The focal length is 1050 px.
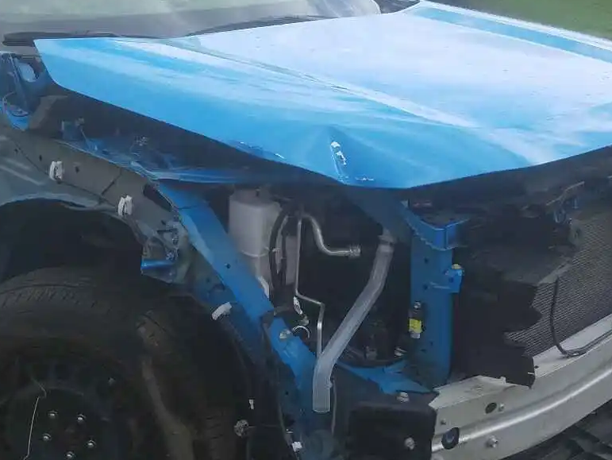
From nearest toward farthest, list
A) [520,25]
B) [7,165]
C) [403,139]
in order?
1. [403,139]
2. [7,165]
3. [520,25]

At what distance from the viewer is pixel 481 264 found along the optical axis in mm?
2374

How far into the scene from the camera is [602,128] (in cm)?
261

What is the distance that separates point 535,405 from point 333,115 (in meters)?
0.84

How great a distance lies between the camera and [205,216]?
8.03ft

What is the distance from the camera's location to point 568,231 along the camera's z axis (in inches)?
97.7

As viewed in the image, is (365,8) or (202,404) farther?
(365,8)

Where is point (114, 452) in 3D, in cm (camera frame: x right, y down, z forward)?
(-50, 58, 272)

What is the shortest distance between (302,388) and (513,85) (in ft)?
3.22

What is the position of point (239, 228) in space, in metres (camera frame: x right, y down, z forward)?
(-0.16, 0.00, 2.45)

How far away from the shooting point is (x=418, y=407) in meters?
2.29

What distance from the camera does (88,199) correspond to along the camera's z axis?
2.67m

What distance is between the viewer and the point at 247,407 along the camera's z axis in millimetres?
2674

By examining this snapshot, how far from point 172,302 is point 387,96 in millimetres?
744

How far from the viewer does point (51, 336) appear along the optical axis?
2682 millimetres

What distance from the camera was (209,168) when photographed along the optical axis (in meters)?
2.50

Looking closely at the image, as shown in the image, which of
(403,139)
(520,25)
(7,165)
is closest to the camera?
(403,139)

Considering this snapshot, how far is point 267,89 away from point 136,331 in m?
0.68

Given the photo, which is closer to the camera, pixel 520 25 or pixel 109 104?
pixel 109 104

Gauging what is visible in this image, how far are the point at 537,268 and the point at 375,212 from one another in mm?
374

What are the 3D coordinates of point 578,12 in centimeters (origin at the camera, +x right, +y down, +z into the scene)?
(383, -309, 1554)

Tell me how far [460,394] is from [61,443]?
3.65ft

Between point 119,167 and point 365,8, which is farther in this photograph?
point 365,8
